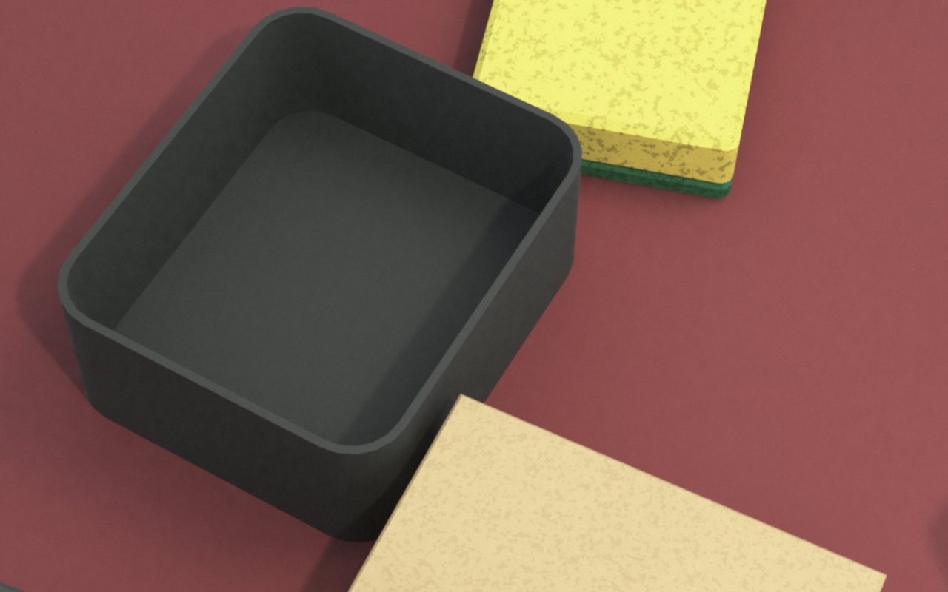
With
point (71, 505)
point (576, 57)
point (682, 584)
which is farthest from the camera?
point (576, 57)

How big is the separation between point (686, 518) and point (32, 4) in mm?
248

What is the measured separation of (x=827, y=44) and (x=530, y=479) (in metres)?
0.181

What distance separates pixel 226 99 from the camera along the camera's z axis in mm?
567

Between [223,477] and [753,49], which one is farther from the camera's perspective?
[753,49]

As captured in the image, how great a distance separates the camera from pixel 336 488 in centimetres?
51.7

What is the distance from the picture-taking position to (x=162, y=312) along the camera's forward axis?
57.0 centimetres

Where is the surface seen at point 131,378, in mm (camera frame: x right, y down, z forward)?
(-80, 19, 529)

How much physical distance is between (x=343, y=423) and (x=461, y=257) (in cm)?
5.6

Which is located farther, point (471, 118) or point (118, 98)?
point (118, 98)

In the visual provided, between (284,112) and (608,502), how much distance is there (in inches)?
6.25

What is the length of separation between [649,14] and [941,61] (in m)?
0.085

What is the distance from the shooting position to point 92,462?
1.804 feet

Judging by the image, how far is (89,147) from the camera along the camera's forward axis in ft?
1.971

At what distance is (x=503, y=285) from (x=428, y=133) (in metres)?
0.073

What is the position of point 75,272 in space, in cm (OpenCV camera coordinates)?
(-9.3, -0.5, 53.2)

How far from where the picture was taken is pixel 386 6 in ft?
2.060

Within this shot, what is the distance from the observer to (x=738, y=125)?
578mm

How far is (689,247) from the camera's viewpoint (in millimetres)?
585

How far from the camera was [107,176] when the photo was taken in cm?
59.6

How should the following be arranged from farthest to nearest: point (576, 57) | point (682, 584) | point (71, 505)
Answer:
point (576, 57)
point (71, 505)
point (682, 584)

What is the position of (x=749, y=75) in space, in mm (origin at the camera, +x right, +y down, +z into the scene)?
(71, -57, 587)
